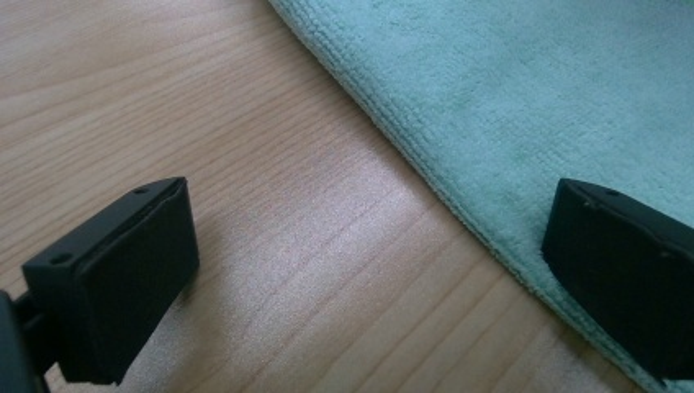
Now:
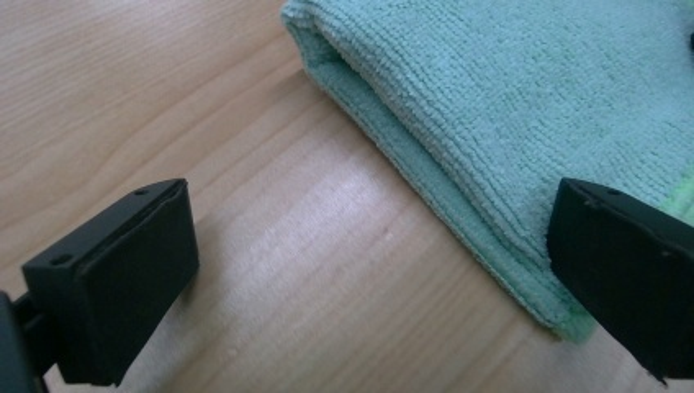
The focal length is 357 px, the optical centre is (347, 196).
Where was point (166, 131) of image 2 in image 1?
[311, 289]
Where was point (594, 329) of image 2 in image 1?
out of view
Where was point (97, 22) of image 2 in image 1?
[218, 133]
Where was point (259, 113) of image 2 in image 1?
[418, 267]
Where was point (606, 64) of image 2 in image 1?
out of view
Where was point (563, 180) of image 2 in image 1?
on the gripper
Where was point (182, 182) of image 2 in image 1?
on the gripper
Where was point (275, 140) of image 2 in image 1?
[442, 306]
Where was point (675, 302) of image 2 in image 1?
on the gripper
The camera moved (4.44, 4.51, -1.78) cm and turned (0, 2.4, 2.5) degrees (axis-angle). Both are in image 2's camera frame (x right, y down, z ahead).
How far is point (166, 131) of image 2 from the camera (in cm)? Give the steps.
Match in image 1: (311, 289)
Lens distortion: small
Without the rotation = (311, 289) rotated by (0, -2.4, -2.5) degrees = (300, 291)
Shift in y = 291 - 131 = 160 px
Pixels from centre = 291 - 196 = 95 px
Depth = (focal length * move down - pixels from centre * move ahead) / shift = (357 * 4.51 - 95 * (-1.78)) / 160 = (1610.07 - (-169.1)) / 160 = 1779.17 / 160 = 11.1 cm
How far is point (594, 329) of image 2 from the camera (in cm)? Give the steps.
Match in image 1: out of view, so can't triangulate
Estimated depth ≈ 8.6 cm
